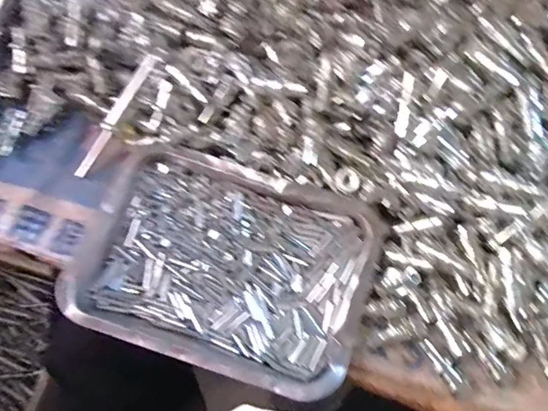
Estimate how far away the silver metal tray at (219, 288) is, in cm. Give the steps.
Edges: (77, 246), (357, 339)
True size: about 26.7 cm
Apparent size = sqrt((357 - 77)^2 + (339 - 246)^2) = 295 px
Focal length: about 440 px
Distance from the camera = focal length * true size / apparent size = 440 * 26.7 / 295 = 39.8 cm
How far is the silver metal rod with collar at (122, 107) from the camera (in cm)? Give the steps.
Edges: (154, 54), (76, 177)
True size: about 14.4 cm
Apparent size = sqrt((154 - 76)^2 + (177 - 54)^2) = 146 px
Distance from the camera = focal length * true size / apparent size = 440 * 14.4 / 146 = 43.4 cm
